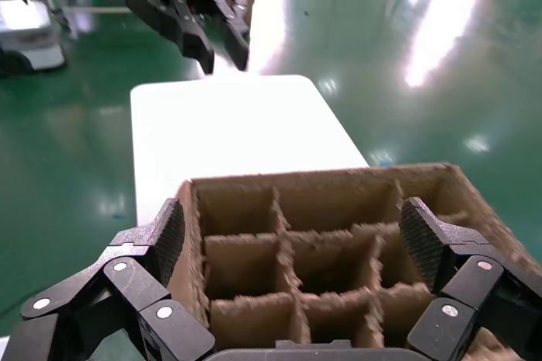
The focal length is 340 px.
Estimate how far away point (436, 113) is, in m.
2.477
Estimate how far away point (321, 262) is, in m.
0.453
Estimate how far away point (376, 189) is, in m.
0.495
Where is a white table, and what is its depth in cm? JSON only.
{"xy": [231, 125], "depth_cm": 93.9}
